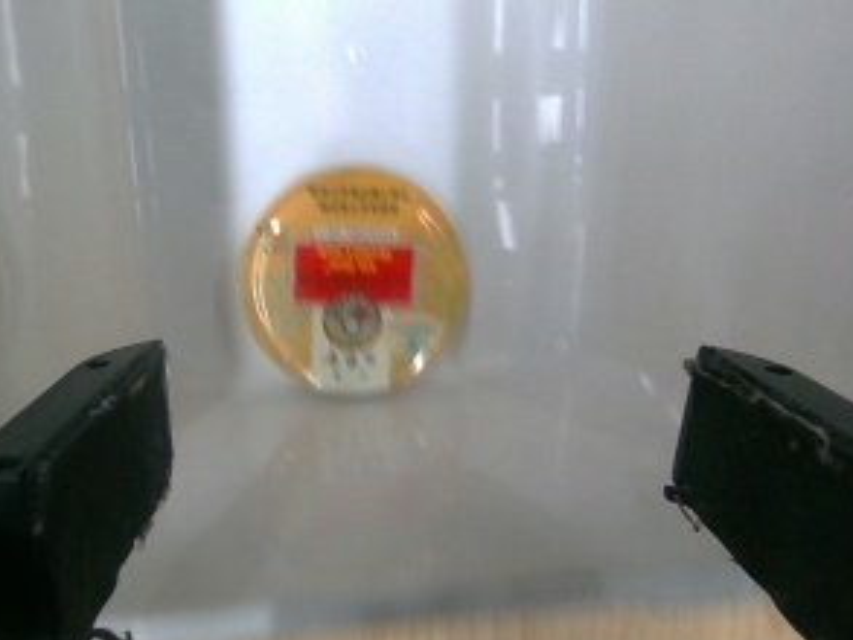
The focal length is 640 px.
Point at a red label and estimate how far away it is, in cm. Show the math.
Pixel: (342, 269)
Endpoints: (294, 271), (411, 275)
Apparent span = √((411 − 294)² + (275 − 271)²) = 117 px
Real span ≈ 4.0 cm
Depth = focal length × real span / apparent span = 640 × 4.0 / 117 = 21.9 cm
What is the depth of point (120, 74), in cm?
19.9
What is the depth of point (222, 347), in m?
0.223
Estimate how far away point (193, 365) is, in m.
0.222
